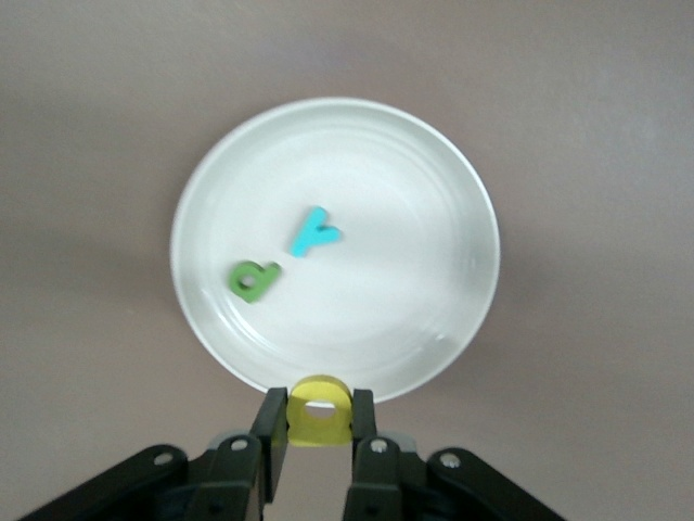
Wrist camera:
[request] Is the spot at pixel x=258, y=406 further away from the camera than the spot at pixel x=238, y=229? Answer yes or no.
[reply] yes
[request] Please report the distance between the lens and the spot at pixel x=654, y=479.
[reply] 0.351 m
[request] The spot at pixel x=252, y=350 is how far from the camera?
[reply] 0.287 m
